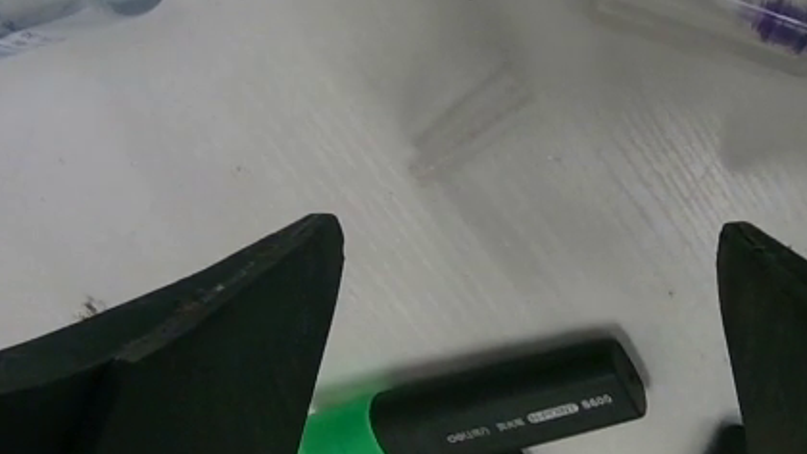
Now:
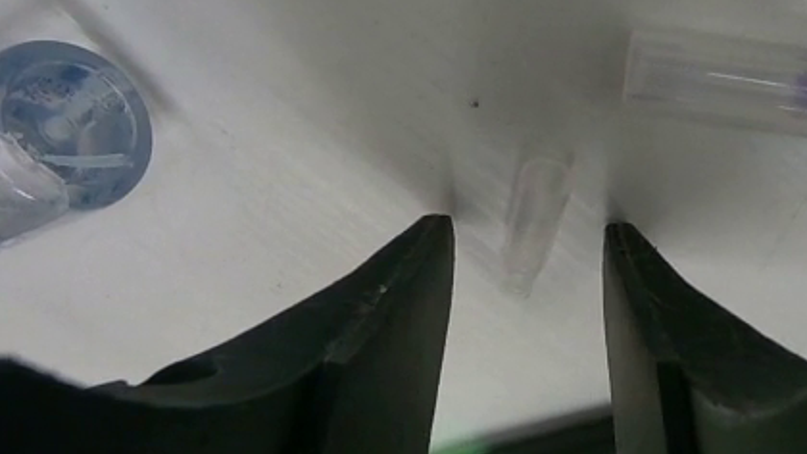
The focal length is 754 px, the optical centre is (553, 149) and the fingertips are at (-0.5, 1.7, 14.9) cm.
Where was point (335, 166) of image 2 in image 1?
[326, 43]
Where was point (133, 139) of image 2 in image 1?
out of view
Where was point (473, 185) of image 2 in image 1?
[447, 79]
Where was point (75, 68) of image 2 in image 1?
out of view
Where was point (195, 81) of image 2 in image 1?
out of view
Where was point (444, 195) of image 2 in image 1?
[417, 86]
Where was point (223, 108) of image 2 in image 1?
out of view
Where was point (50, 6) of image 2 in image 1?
out of view
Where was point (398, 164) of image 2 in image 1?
[383, 50]
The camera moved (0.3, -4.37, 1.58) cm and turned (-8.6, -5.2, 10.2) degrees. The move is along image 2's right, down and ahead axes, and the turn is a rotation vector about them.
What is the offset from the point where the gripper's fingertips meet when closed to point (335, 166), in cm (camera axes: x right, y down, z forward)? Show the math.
Match in image 1: (326, 43)
Lens distortion: small
Without the rotation = (326, 43) rotated by (8.6, 5.2, -10.2) degrees = (368, -34)
Parallax in y = -34 - 166 = -200 px
Pixels from centre = -34 - 149 = -183 px
Depth = (focal length · move down - pixels from centre · move ahead) / parallax = (754 · (-4.37) - (-183) · 1.58) / (-200) = (-3294.98 - (-289.14)) / (-200) = -3005.84 / (-200) = 15.0 cm
Right of the camera = (x - centre x) · depth / focal length = (335 - 553) · 15.0 / 754 = -4.3 cm
Down from the camera = (y - centre y) · depth / focal length = (166 - 149) · 15.0 / 754 = 0.3 cm
Offset = (right, down, depth) - fingertips = (-4.3, 0.3, 15.0) - (-0.5, 1.7, 14.9) = (-3.8, -1.4, 0.1) cm
If I closed now, would that point be between the fingertips? maybe
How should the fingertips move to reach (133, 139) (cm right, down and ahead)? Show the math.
Match in image 1: out of view, so can't triangulate
Depth ≈ 13.9 cm
Right of the camera = (x - centre x) · depth / focal length = (133 - 553) · 13.9 / 754 = -7.7 cm
Down from the camera = (y - centre y) · depth / focal length = (139 - 149) · 13.9 / 754 = -0.2 cm
Offset = (right, down, depth) - fingertips = (-7.7, -0.2, 13.9) - (-0.5, 1.7, 14.9) = (-7.2, -1.9, -1.0) cm
If I closed now, would that point be between the fingertips? no
